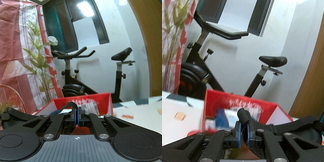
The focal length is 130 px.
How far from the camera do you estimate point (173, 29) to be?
55.6 centimetres

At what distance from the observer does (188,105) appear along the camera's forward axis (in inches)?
20.66

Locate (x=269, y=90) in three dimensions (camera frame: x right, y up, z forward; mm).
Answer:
(301, -102, 1393)

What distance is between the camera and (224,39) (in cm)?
122.9

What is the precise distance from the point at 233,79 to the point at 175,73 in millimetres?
672

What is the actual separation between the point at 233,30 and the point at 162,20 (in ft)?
2.939

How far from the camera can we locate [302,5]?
106.8 centimetres

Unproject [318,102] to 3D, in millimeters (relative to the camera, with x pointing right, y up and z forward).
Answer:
(598, -158, 858)

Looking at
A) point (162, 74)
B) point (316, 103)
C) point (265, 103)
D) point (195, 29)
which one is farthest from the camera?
point (195, 29)

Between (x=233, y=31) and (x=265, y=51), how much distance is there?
0.402m

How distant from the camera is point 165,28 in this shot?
18.26 inches

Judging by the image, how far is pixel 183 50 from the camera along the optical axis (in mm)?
811

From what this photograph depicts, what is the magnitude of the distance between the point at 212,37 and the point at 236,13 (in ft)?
1.359

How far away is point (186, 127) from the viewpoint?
0.384m

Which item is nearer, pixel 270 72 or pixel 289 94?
pixel 289 94

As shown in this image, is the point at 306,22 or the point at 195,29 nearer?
the point at 306,22

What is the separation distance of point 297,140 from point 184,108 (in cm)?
51.2

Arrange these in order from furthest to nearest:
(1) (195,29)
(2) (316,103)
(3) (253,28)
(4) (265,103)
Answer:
(3) (253,28)
(1) (195,29)
(2) (316,103)
(4) (265,103)

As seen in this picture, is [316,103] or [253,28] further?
[253,28]

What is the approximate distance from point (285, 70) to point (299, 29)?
43.3cm

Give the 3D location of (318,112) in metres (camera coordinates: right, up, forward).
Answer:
(0.628, -0.244, 0.888)

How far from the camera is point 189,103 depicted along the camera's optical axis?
0.549 m

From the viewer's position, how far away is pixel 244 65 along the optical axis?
4.334 feet
